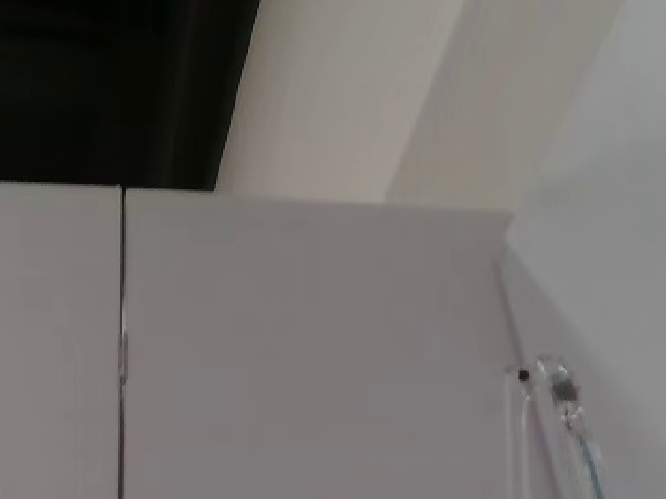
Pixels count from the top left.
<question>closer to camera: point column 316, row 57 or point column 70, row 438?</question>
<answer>Point column 70, row 438.</answer>
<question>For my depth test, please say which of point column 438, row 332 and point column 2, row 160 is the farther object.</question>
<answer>Point column 2, row 160.</answer>
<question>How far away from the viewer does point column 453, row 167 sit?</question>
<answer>About 1.37 m.</answer>
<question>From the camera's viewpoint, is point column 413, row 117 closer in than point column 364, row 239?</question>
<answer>No.</answer>
